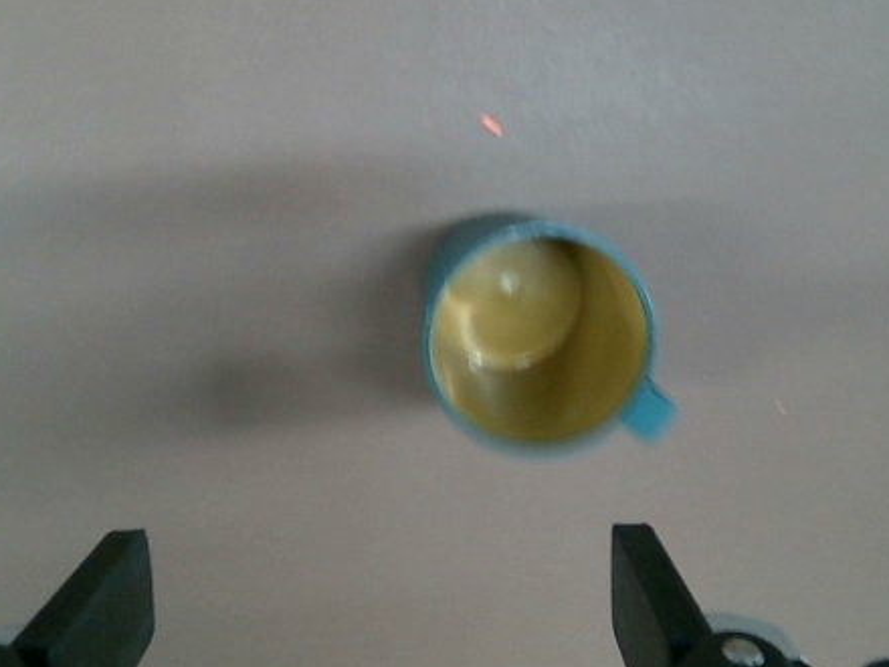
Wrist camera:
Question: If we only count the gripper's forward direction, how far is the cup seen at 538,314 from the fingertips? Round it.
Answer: The cup seen at 538,314: 0.21 m.

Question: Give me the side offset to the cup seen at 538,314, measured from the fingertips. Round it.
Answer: Something like 0.06 m to the right.

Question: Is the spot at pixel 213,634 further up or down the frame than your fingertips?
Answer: The spot at pixel 213,634 is further down in the frame.

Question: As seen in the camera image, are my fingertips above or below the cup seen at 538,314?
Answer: In the camera image, the fingertips are below the cup seen at 538,314.

